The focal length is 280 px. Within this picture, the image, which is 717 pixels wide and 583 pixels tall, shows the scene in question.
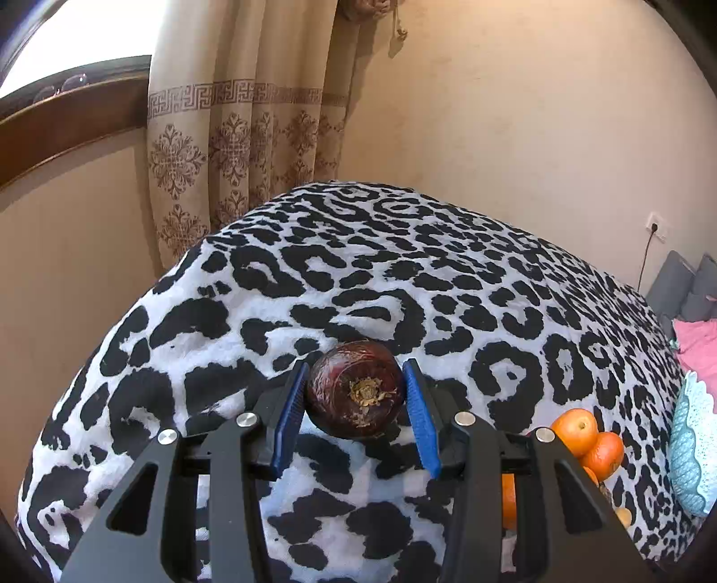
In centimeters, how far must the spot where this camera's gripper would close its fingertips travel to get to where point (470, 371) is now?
9.6

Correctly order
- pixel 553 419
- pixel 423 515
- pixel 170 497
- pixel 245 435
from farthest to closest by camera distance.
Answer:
pixel 553 419 > pixel 423 515 > pixel 245 435 > pixel 170 497

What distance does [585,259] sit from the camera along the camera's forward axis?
89.9 centimetres

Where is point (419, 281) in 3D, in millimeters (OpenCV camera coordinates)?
(57, -13, 240)

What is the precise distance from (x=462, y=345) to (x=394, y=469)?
106 mm

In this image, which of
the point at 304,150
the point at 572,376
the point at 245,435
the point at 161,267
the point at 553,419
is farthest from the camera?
the point at 304,150

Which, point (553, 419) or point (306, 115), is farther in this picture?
point (306, 115)

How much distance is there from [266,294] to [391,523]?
16.5 centimetres

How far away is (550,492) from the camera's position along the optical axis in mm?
40

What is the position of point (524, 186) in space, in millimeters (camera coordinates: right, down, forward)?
(669, -432, 882)

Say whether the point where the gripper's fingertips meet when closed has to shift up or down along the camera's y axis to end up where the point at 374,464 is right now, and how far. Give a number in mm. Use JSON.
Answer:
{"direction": "down", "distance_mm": 53}

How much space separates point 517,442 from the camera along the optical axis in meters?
0.064

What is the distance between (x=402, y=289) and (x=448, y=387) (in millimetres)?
93

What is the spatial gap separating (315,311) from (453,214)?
290 mm

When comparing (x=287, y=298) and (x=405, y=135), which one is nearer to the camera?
(x=287, y=298)

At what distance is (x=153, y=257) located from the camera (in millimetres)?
520

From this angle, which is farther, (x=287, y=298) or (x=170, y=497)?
(x=287, y=298)

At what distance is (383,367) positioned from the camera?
4.14 inches

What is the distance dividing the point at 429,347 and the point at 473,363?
3.6cm

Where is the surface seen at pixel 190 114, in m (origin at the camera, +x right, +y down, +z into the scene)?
(-0.285, -0.314, 0.337)

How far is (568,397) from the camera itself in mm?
166

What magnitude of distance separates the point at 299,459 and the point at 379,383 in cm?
6.4

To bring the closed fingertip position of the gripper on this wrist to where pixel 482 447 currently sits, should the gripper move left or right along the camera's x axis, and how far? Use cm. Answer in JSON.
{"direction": "right", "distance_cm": 3.4}

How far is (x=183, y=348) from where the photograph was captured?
14.1 centimetres

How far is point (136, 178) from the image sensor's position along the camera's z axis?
39.4 centimetres

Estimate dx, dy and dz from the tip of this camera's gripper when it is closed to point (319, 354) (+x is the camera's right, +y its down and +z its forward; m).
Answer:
(-0.020, -0.001, 0.025)

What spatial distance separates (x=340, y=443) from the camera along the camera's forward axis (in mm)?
131
